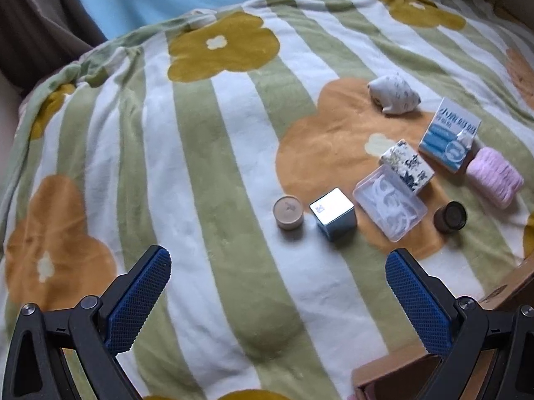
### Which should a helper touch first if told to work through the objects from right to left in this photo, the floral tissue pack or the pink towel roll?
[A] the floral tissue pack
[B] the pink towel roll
[B] the pink towel roll

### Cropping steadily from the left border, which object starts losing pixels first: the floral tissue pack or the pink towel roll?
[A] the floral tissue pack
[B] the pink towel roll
[A] the floral tissue pack

